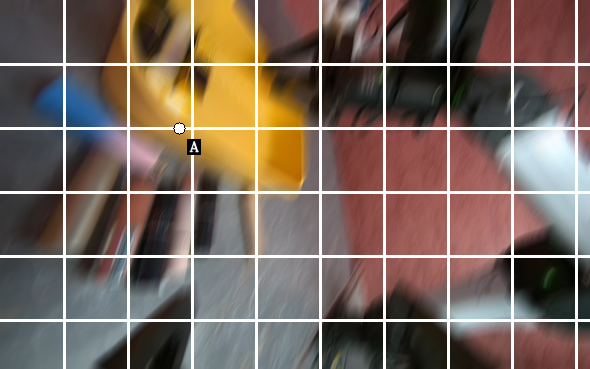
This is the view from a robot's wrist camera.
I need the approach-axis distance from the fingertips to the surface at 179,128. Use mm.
It's 93 millimetres.
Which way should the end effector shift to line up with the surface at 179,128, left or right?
Left, as far as I can tell.
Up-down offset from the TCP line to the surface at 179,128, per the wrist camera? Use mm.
Move 52 millimetres up.
